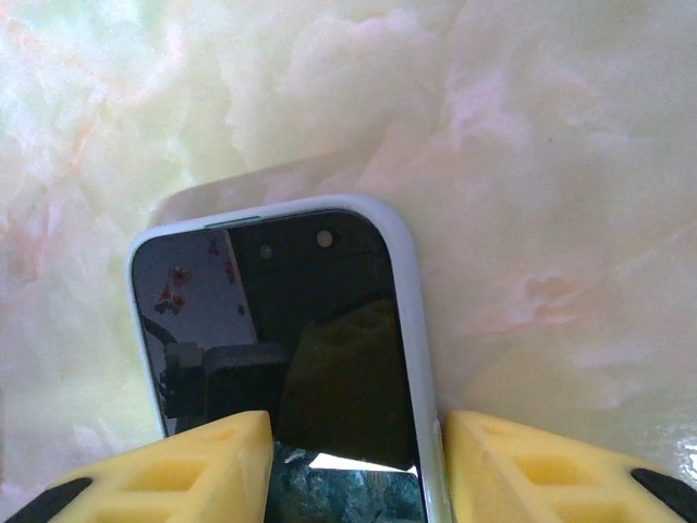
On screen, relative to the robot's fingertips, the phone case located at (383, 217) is higher.
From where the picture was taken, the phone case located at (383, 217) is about 8 centimetres away.
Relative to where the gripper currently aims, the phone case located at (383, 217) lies 0 centimetres right and 5 centimetres up.
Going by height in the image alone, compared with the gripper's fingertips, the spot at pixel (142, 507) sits lower.
